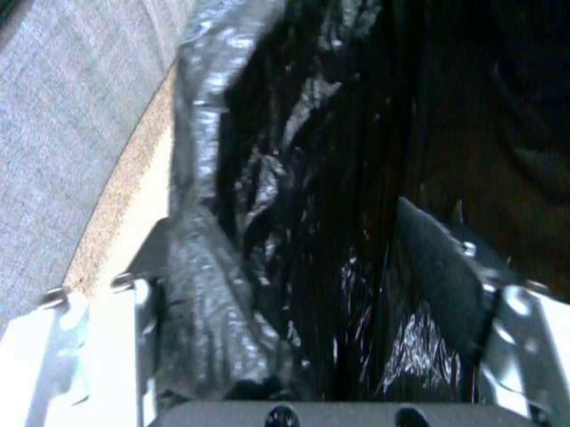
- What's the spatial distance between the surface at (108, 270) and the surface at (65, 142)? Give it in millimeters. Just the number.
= 125
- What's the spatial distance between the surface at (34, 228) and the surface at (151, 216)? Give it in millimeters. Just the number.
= 122
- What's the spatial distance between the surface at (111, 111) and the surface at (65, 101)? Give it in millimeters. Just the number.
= 63
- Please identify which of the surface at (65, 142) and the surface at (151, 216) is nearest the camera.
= surface at (65, 142)
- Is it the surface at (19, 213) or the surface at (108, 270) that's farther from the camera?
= surface at (108, 270)
